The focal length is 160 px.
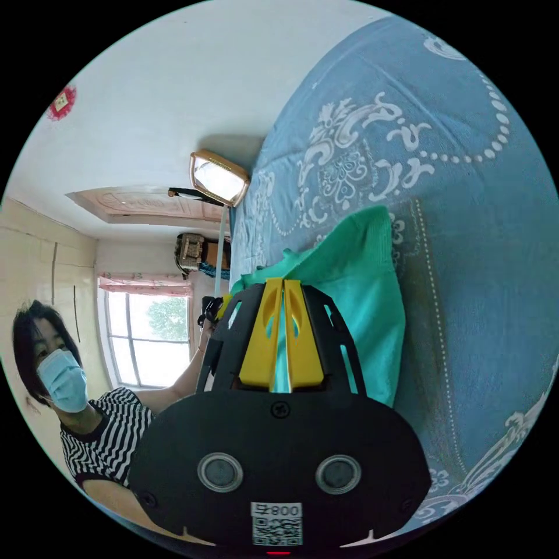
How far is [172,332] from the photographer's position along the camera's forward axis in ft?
9.986

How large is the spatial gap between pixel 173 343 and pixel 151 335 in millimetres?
564

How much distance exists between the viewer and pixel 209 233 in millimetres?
2244

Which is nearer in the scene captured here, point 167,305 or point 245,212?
point 245,212

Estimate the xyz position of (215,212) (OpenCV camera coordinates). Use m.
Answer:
(-0.795, -0.839, 1.755)

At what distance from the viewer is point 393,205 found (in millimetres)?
140

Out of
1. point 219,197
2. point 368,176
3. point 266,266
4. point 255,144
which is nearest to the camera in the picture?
point 368,176

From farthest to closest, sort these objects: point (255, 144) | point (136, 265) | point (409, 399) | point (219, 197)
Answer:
1. point (136, 265)
2. point (219, 197)
3. point (255, 144)
4. point (409, 399)

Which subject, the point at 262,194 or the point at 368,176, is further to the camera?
the point at 262,194

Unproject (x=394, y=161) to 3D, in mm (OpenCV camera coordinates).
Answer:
(129, -140, 128)

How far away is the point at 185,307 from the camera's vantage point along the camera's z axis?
3.094m

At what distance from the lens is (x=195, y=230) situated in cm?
211.8

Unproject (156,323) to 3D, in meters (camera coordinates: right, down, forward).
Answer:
(-2.729, 0.879, 2.873)

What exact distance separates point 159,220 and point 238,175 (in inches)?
70.96

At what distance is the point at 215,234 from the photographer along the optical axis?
2.334m

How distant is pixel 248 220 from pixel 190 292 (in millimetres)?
2780

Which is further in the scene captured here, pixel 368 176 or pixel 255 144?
pixel 255 144

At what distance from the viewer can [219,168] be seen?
0.726 m

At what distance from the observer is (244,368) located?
2.44 inches

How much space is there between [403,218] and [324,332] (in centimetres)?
14.6

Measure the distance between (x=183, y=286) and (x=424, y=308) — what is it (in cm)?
344.2

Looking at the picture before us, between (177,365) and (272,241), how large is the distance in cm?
416.1

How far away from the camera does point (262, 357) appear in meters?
0.067
